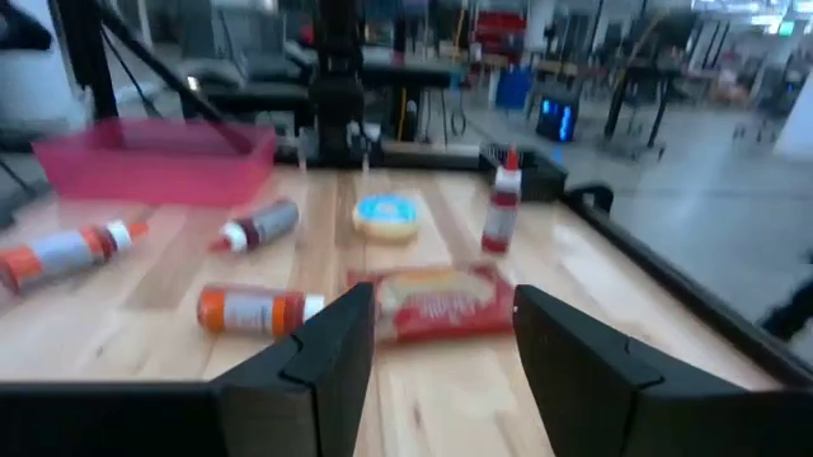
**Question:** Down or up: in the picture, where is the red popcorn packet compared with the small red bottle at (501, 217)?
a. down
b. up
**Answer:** a.

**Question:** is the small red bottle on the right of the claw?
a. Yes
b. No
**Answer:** a.

